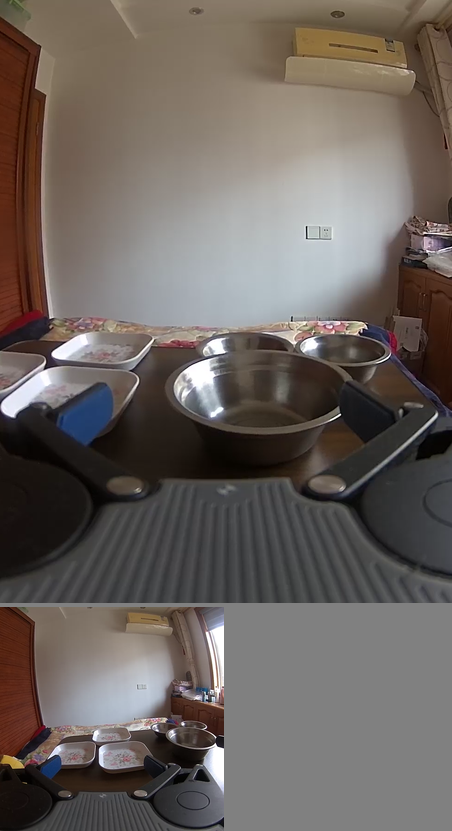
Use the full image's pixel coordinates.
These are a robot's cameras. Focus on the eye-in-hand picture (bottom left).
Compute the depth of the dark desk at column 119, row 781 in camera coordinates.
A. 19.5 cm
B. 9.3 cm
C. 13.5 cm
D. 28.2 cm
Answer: D
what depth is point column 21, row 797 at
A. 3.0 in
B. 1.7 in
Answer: B
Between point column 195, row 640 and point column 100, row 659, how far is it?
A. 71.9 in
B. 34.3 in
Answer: A
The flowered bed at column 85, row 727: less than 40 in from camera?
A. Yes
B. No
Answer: B
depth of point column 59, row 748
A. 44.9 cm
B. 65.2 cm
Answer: A
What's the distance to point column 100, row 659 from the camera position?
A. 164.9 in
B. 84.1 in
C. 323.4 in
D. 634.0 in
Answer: B
